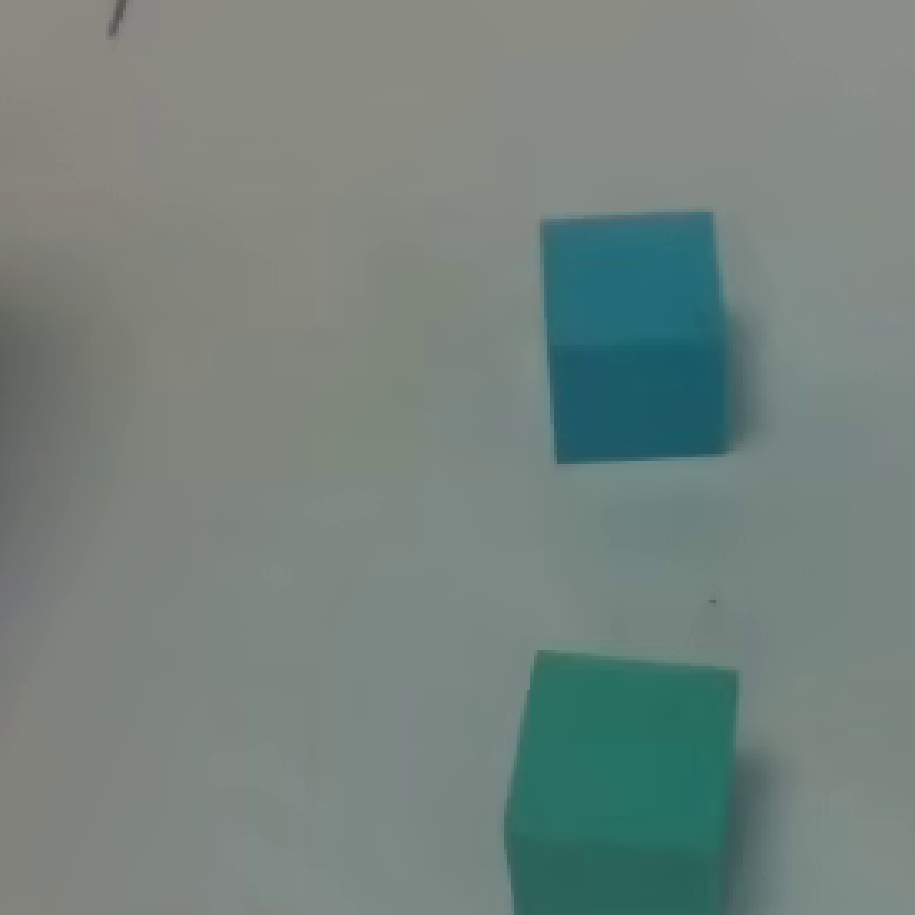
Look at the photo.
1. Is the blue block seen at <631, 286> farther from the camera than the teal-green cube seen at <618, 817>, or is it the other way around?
The blue block
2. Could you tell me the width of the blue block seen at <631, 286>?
1.6 inches
